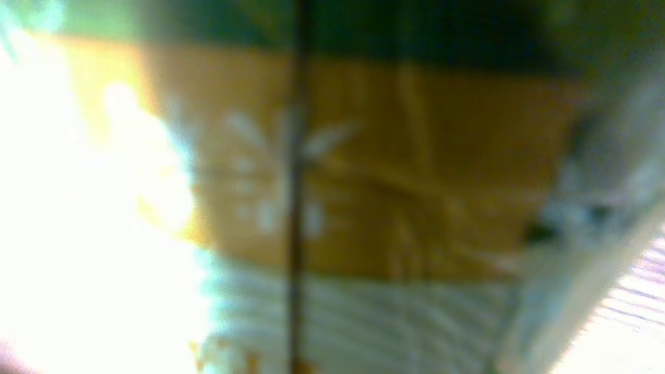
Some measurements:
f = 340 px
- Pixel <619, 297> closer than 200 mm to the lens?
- yes
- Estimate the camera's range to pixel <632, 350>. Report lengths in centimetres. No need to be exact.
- 10 cm
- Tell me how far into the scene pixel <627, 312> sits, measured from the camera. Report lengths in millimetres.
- 93 mm
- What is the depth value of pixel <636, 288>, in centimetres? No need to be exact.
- 9 cm
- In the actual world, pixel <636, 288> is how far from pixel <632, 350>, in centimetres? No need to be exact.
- 3 cm
